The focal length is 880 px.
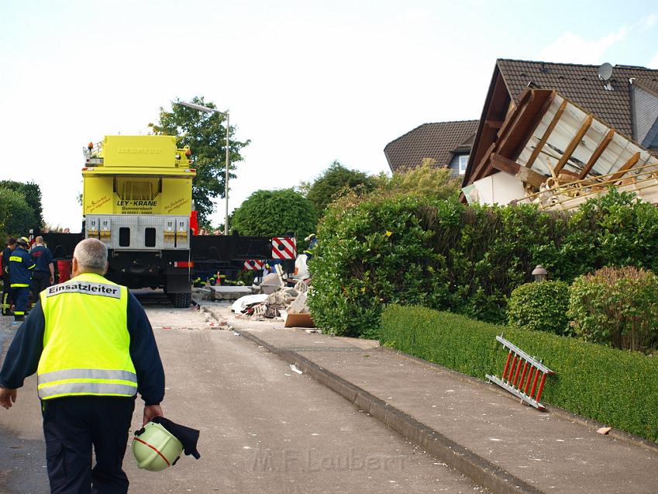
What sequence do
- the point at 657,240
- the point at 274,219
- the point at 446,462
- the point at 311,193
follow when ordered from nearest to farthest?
the point at 446,462, the point at 657,240, the point at 274,219, the point at 311,193

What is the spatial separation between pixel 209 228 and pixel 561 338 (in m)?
44.5

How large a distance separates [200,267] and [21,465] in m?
17.2

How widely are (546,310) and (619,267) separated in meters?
2.93

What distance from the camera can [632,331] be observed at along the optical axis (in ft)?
33.8

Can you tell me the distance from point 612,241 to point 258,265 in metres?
12.1

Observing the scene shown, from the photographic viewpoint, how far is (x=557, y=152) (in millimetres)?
22919

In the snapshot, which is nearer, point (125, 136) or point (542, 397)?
point (542, 397)

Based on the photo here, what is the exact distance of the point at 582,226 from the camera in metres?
15.3

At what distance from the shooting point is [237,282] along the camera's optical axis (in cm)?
2949

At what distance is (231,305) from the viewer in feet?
77.2

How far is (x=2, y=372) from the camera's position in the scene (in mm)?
4876

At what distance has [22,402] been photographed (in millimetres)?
9603

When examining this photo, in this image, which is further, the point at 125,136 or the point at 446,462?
the point at 125,136

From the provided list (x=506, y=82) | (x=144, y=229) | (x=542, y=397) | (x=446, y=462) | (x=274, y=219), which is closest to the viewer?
(x=446, y=462)

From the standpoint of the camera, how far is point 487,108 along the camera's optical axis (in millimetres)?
29154

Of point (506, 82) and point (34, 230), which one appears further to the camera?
point (506, 82)

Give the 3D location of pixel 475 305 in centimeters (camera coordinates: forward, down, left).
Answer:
(1532, 102, -254)

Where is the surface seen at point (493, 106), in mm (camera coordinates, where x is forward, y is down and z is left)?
(29154, -4624, -5416)

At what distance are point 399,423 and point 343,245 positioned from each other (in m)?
7.37

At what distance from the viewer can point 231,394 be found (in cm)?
1033

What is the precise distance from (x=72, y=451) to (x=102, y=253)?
46.0 inches

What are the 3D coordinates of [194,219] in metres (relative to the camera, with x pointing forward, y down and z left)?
(23.88, -0.73, 3.62)
